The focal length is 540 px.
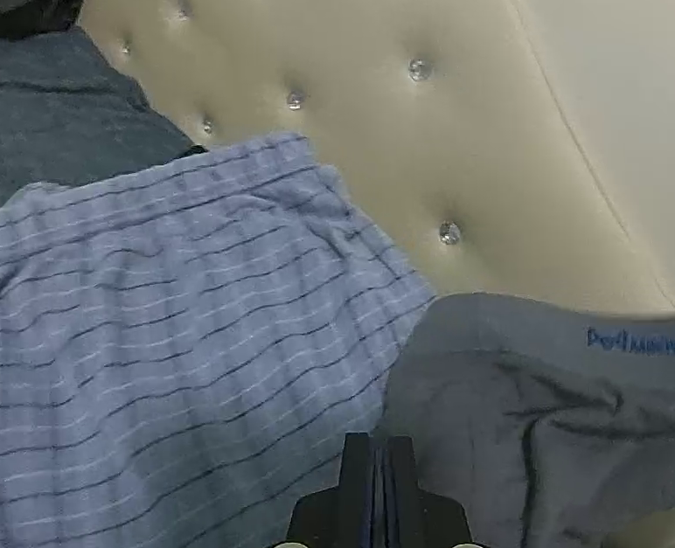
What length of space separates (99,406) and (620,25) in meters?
0.372

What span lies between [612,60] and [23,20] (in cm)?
68.6

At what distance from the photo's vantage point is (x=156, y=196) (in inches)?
7.66

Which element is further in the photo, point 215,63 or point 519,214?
point 215,63

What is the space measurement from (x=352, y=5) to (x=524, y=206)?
216 millimetres

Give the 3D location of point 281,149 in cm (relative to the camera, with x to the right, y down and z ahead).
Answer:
(-2.4, -5.3, 22.8)

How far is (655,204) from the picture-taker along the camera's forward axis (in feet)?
1.119

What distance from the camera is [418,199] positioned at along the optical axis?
1.463 feet

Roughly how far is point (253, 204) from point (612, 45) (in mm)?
277

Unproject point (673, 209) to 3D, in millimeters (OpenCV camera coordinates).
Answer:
(238, -50, 334)

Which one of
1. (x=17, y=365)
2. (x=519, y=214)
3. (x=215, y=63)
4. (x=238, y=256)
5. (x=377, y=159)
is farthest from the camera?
(x=215, y=63)

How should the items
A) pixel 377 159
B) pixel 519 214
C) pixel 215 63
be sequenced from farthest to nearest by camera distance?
pixel 215 63 → pixel 377 159 → pixel 519 214

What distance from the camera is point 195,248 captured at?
7.46 inches

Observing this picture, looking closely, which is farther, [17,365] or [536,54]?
[536,54]

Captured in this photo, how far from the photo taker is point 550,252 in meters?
0.391

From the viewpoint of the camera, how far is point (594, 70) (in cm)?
33.3

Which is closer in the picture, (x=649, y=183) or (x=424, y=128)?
(x=649, y=183)

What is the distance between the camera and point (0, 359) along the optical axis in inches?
5.76

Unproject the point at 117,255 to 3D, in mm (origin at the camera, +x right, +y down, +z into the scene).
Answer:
(-76, -7, 176)

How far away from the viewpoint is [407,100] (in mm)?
417

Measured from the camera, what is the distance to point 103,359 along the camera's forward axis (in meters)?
0.151

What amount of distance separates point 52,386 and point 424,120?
13.71 inches
